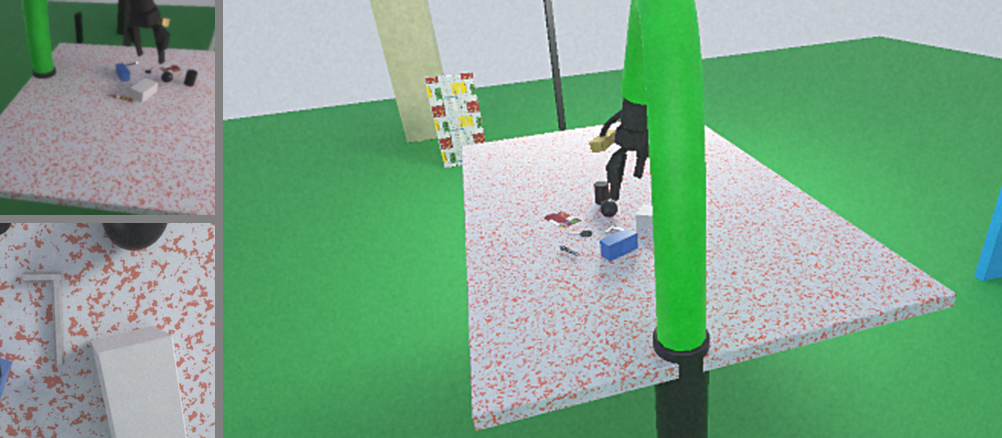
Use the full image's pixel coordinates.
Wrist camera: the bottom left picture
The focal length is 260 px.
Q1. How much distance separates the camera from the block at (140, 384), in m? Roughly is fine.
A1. About 0.18 meters.

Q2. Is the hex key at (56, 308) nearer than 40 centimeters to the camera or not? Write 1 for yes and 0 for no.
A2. 1

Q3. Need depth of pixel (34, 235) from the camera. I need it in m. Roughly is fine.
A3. About 0.18 meters.

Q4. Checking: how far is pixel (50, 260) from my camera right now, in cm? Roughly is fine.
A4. About 19 centimeters.

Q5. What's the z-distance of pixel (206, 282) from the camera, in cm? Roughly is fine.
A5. About 21 centimeters.

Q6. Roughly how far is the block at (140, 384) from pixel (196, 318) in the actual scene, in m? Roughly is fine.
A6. About 0.08 meters.

